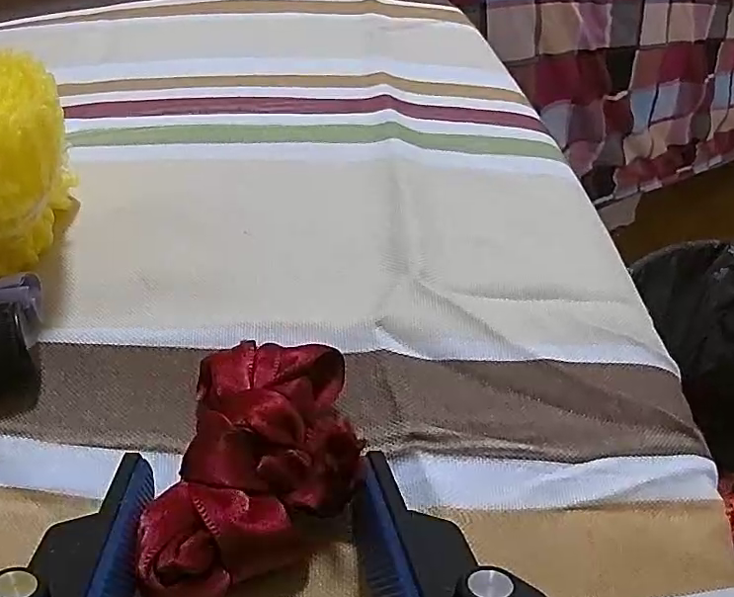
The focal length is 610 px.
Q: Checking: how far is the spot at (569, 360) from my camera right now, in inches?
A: 5.9
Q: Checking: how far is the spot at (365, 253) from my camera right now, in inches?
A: 6.8
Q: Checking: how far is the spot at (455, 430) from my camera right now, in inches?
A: 5.3
